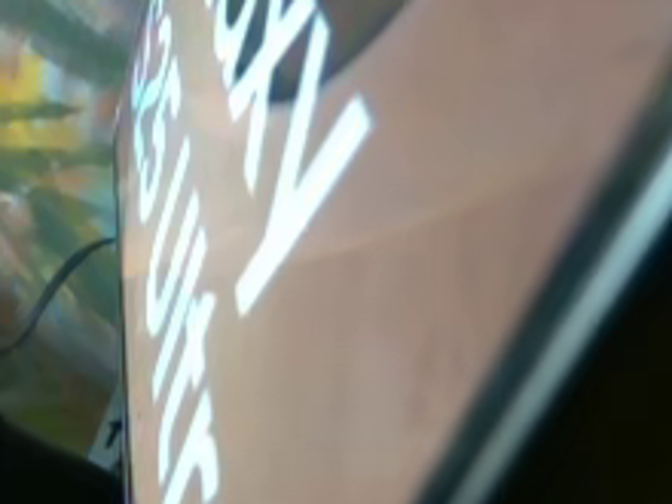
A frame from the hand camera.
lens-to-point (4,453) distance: 12.1 inches.
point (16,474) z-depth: 12.1 inches.
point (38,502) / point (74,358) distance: 53.4 inches.
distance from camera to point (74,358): 63.7 inches.
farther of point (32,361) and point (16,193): Point (32,361).
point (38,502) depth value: 12.1 inches.
